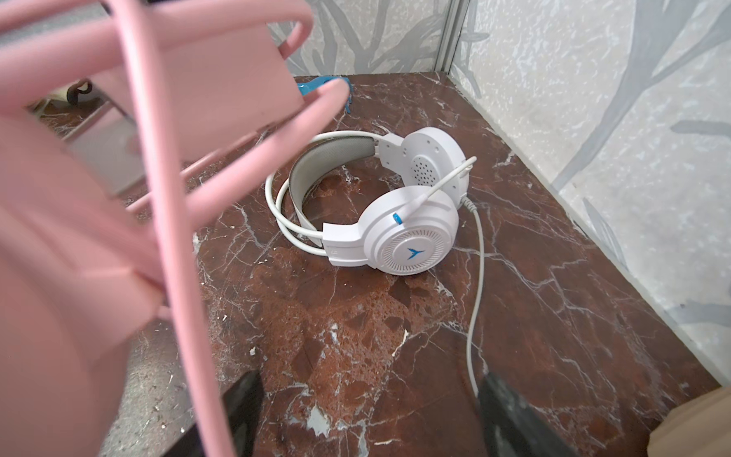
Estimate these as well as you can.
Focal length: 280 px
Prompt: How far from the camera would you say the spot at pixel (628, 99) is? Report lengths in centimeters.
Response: 33.6

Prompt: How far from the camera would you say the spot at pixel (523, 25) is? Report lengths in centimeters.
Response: 45.8

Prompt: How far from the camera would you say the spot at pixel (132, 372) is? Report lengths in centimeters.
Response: 22.8

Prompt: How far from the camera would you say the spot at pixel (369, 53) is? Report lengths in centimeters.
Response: 61.6

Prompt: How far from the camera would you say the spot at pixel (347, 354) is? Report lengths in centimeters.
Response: 25.0

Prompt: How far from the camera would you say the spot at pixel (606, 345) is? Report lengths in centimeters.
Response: 27.6

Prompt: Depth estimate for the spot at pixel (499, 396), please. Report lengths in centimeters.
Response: 7.9

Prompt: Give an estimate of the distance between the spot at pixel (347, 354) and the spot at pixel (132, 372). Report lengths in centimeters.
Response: 17.4

